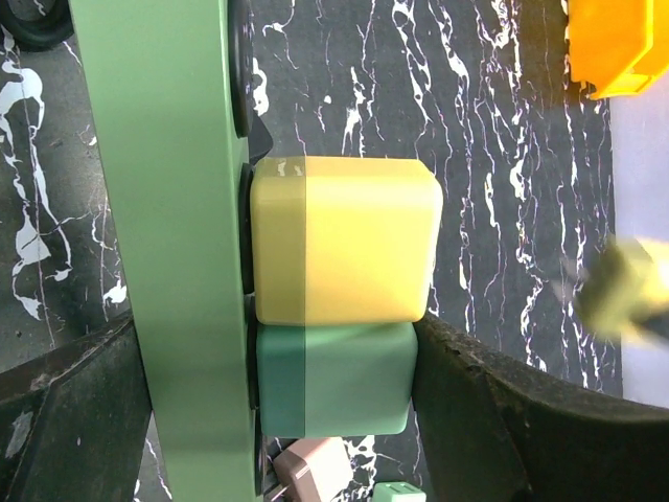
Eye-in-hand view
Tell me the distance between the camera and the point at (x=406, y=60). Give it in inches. Close to 14.6 inches.
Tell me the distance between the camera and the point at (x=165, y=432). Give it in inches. Close to 4.8 inches.
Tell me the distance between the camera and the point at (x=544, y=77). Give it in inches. Close to 20.1 inches.
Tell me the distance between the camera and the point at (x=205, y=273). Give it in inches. Close to 3.9 inches.
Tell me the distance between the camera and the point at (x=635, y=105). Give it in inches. Close to 25.1 inches.
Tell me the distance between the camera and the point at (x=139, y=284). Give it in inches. Close to 3.9 inches.
